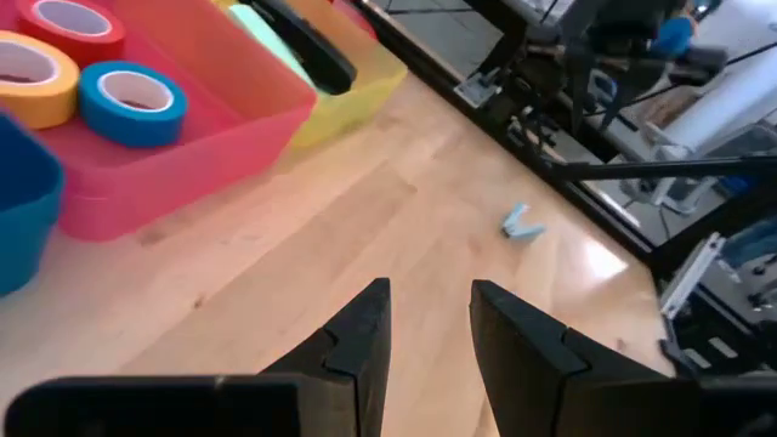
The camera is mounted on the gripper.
In this image, how far are the gripper's fingertips from the blue roll at (134, 103)? Give it in inches.
It measures 11.0 inches.
What does the arm have to do, in the gripper's frame, to bring its fingertips to the red roll at (71, 23)? Give it in inches.
Move the gripper 9.6 inches left, 3.8 inches up and 8.7 inches forward.
The yellow tape roll at (39, 72): how far in front of the fingers, along the direction the hand points? Give it in inches.
6.6 inches from the fingertips.
